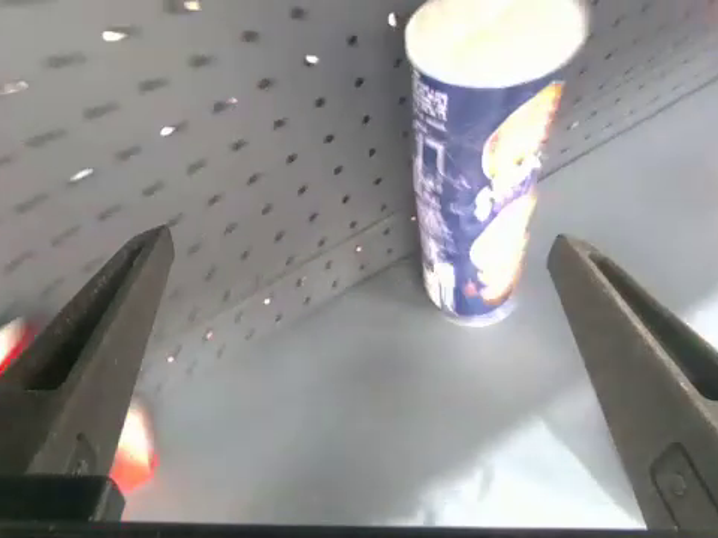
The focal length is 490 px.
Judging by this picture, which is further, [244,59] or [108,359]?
[244,59]

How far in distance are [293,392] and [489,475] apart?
140 mm

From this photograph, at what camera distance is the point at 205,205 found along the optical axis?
0.907 ft

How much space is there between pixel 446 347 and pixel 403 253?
0.09 metres

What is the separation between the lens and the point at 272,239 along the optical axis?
1.059ft

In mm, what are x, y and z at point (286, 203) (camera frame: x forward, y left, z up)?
(309, 46, 42)

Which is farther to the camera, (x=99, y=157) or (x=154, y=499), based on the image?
(x=154, y=499)

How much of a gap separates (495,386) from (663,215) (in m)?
0.20

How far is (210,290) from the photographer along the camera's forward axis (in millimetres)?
321

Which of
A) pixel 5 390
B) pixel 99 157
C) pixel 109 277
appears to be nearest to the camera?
pixel 5 390

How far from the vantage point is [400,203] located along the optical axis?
1.207 feet

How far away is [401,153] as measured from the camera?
335 millimetres

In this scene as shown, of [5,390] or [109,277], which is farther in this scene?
[109,277]

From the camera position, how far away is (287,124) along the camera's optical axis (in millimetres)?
272

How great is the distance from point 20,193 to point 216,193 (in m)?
0.10

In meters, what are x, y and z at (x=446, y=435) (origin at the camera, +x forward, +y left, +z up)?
(0.314, -0.055, -0.106)

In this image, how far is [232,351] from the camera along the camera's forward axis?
37.2cm

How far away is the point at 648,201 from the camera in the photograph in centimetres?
41.2

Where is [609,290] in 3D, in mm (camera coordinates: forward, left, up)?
(104, -52, -4)

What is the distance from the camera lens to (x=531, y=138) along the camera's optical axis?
24.5 cm

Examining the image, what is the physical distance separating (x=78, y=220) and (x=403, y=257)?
253mm

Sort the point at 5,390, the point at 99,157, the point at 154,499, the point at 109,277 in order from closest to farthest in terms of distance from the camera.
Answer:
the point at 5,390 < the point at 109,277 < the point at 99,157 < the point at 154,499

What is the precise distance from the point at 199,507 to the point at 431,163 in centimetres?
25.2
